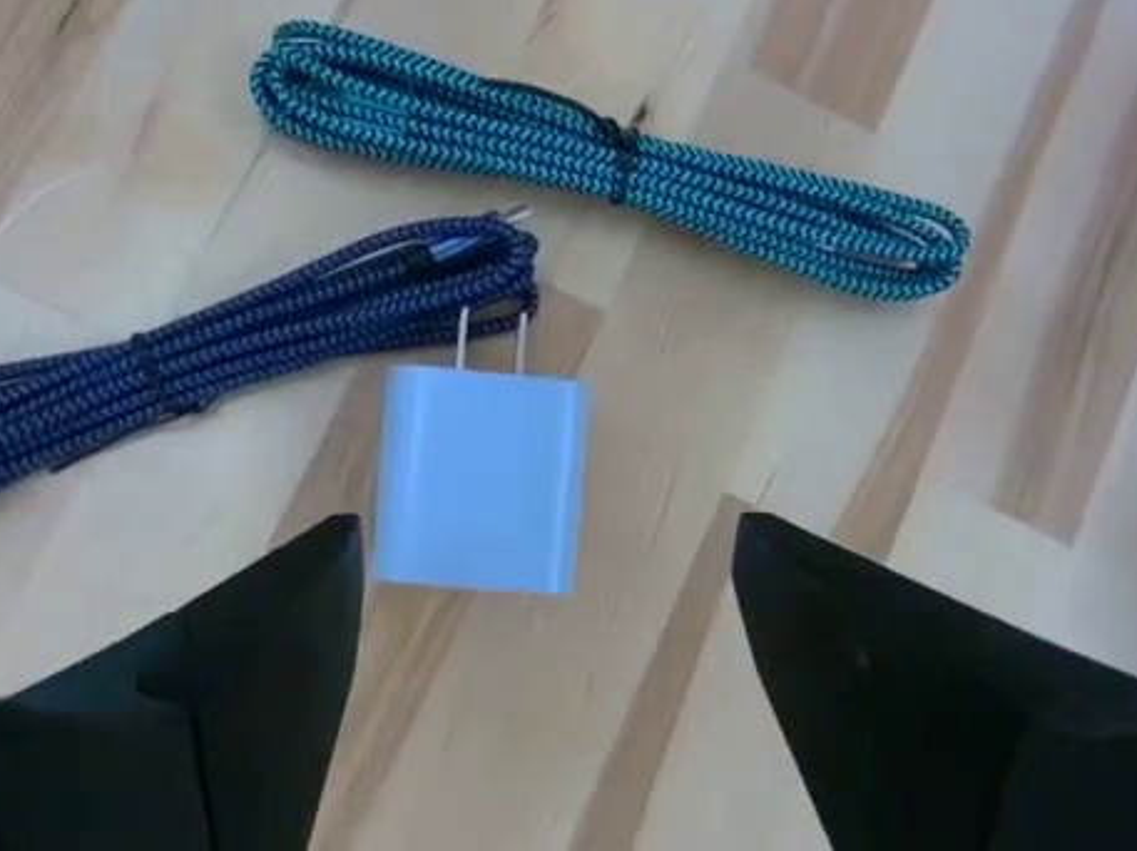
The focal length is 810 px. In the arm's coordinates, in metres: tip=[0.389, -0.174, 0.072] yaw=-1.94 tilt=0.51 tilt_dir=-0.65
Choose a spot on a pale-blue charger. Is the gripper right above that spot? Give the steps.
Pale-blue charger: at (478, 476)
Going straight down, the gripper lands at: (494, 543)
Error right in the picture ~ -0.003 m
Error up in the picture ~ 0.014 m
Picture right, in the arm's axes = (cos(yaw), sin(yaw)) = (cos(-1.94), sin(-1.94)) = (-0.361, -0.933)
Picture up, in the arm's axes = (-sin(yaw), cos(yaw)) = (0.933, -0.361)
Move = error right * picture right + error up * picture up = -0.003 * (-0.361, -0.933) + 0.014 * (0.933, -0.361) = (0.014, -0.002) m
Target = tip + move = (0.389, -0.174) + (0.014, -0.002) = (0.403, -0.176) m
Length of the move = sqrt(0.014**2 + (-0.002)**2) = 0.014 m
Lined up (within 0.02 m)? 0.014 < 0.02, so yes
